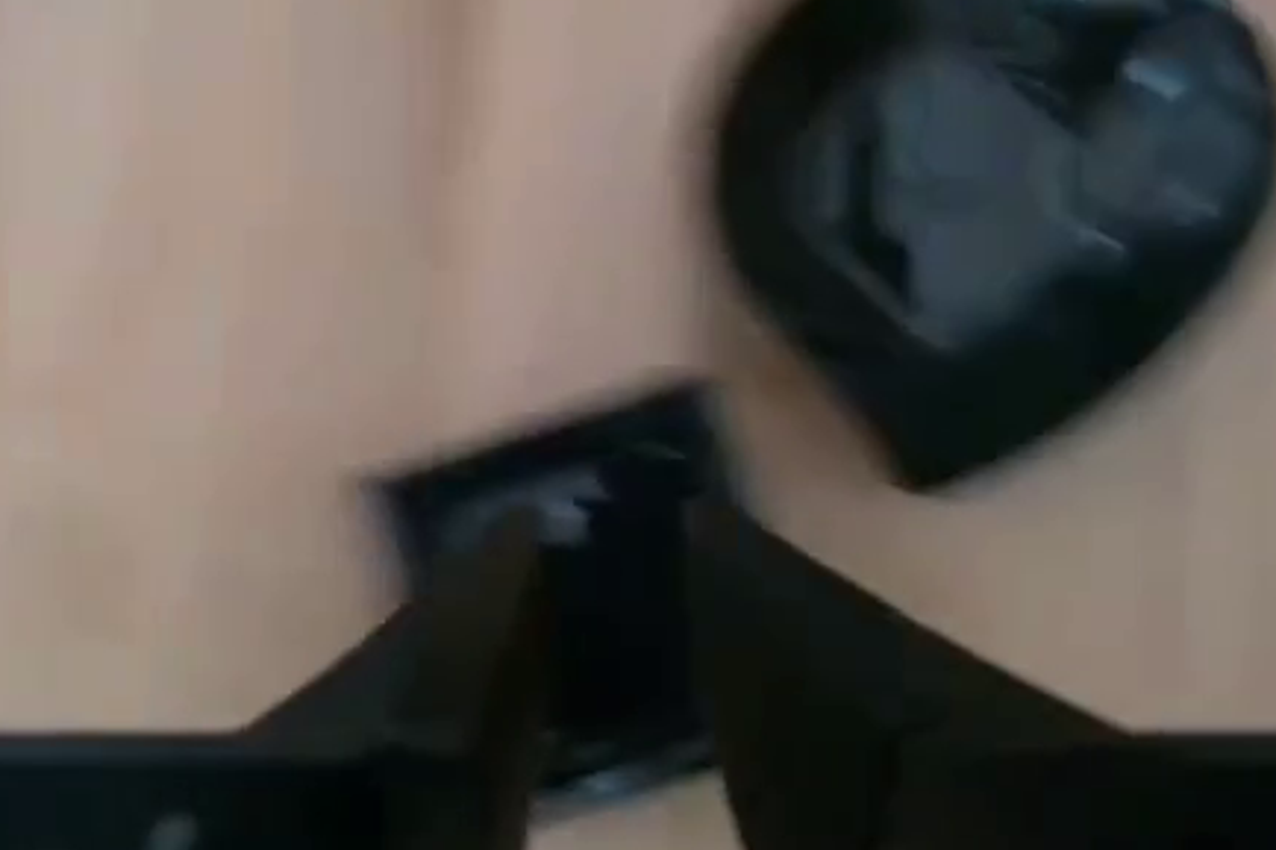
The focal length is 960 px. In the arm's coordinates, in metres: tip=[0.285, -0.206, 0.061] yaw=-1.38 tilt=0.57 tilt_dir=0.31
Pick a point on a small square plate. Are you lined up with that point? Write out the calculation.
Small square plate: pixel (571, 483)
Where the gripper would land: (620, 566)
Error right in the picture ≈ -0.008 m
Error up in the picture ≈ 0.015 m
Picture right, in the arm's axes = (cos(yaw), sin(yaw)) = (cos(-1.38), sin(-1.38)) = (0.190, -0.982)
Picture up, in the arm's axes = (-sin(yaw), cos(yaw)) = (0.982, 0.190)
Move = error right × picture right + error up × picture up = -0.008 × (0.190, -0.982) + 0.015 × (0.982, 0.190) = (0.013, 0.011) m
Goal = tip + move = (0.285, -0.206) + (0.013, 0.011) = (0.298, -0.195) m
Distance to move = √(0.013² + 0.011²) = 0.017 m
Lined up (within 0.02 m)? 0.017 < 0.02, so yes
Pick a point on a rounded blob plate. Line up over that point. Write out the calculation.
Rounded blob plate: pixel (998, 157)
Where the gripper would land: (620, 566)
Error right in the picture ≈ 0.060 m
Error up in the picture ≈ 0.062 m
Picture right, in the arm's axes = (cos(yaw), sin(yaw)) = (cos(-1.38), sin(-1.38)) = (0.190, -0.982)
Picture up, in the arm's axes = (-sin(yaw), cos(yaw)) = (0.982, 0.190)
Move = error right × picture right + error up × picture up = 0.060 × (0.190, -0.982) + 0.062 × (0.982, 0.190) = (0.072, -0.047) m
Goal = tip + move = (0.285, -0.206) + (0.072, -0.047) = (0.357, -0.253) m
Distance to move = √(0.072² + (-0.047)²) = 0.086 m
Lined up before the move (within 0.02 m)? 0.086 ≥ 0.02, so no
